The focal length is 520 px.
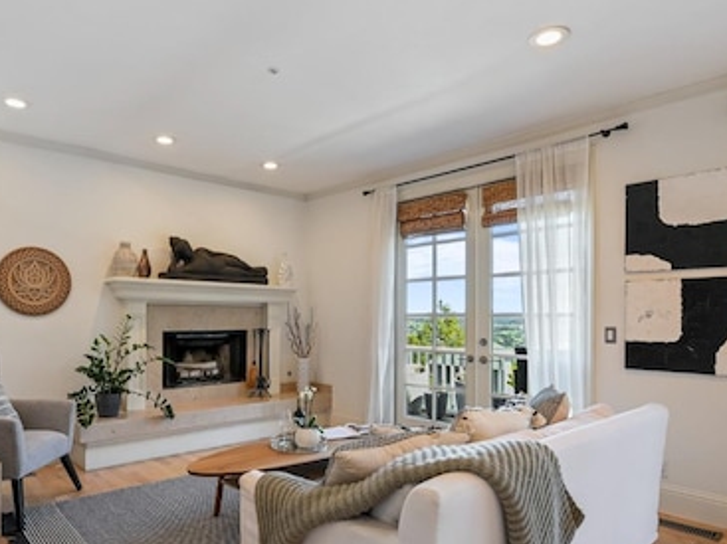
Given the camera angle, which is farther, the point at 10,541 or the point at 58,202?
the point at 58,202

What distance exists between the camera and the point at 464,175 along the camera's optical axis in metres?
4.43

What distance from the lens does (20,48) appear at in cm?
257

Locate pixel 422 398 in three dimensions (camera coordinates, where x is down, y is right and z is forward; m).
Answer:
(1.14, 0.50, 4.64)

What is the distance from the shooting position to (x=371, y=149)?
14.1 feet

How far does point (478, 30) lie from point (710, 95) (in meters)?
1.56

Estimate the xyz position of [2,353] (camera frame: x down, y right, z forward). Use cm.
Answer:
(60, -268, 353)

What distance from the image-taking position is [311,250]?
5597 millimetres

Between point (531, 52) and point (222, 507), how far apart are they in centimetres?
303

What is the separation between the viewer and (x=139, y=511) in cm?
281

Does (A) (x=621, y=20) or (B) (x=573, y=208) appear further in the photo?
(B) (x=573, y=208)

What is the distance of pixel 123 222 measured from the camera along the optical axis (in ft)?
14.1

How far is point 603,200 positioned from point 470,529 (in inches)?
110

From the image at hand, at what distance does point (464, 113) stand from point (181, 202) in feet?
8.50

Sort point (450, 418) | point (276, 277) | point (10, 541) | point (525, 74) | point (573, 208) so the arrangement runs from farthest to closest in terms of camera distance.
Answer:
point (276, 277), point (450, 418), point (573, 208), point (525, 74), point (10, 541)

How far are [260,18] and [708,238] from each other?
271cm

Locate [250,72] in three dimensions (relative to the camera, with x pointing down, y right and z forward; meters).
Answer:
(-1.10, -0.65, 2.96)

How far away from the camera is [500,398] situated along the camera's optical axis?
408cm

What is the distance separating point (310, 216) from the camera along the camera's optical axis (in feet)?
18.6

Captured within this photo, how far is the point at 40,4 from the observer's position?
2.24 meters

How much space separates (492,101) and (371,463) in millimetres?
2609

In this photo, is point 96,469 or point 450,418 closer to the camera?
point 96,469

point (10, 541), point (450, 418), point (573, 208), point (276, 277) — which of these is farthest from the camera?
point (276, 277)
